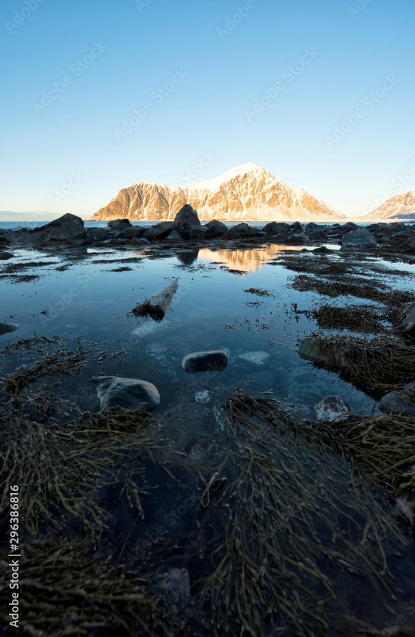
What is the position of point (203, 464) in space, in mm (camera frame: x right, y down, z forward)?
(-48, 1678, 2766)

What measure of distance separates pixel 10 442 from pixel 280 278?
1203cm

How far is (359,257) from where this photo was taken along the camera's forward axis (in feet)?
64.7

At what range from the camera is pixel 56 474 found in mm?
2527

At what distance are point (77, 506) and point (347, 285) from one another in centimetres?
1105

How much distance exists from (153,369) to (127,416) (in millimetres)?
1389

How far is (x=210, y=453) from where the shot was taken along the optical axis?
2.90m

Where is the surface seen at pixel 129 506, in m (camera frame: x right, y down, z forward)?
(-0.76, 1.83, 2.35)

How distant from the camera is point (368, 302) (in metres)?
8.44

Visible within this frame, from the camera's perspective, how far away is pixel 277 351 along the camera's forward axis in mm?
5367

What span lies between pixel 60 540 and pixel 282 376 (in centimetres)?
367

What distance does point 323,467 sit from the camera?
2715mm

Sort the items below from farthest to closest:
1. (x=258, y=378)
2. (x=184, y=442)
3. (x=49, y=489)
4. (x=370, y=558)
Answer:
(x=258, y=378) > (x=184, y=442) > (x=49, y=489) > (x=370, y=558)

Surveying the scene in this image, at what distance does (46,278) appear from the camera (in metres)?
12.1

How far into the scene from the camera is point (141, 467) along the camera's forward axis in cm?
272

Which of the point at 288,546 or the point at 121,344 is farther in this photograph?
the point at 121,344

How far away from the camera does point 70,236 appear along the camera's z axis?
3142cm

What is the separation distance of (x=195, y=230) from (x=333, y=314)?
31462 mm

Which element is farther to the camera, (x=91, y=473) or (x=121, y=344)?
(x=121, y=344)

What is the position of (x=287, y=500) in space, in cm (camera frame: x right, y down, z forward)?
(77, 176, 233)

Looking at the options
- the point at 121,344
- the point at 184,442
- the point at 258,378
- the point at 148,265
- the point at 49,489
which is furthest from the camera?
the point at 148,265

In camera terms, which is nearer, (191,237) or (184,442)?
(184,442)

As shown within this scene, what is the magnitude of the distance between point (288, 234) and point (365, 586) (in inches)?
1857
